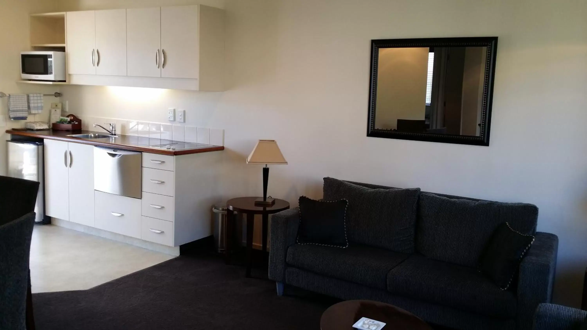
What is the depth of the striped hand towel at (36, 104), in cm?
553.9
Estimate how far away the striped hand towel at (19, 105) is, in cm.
539.5
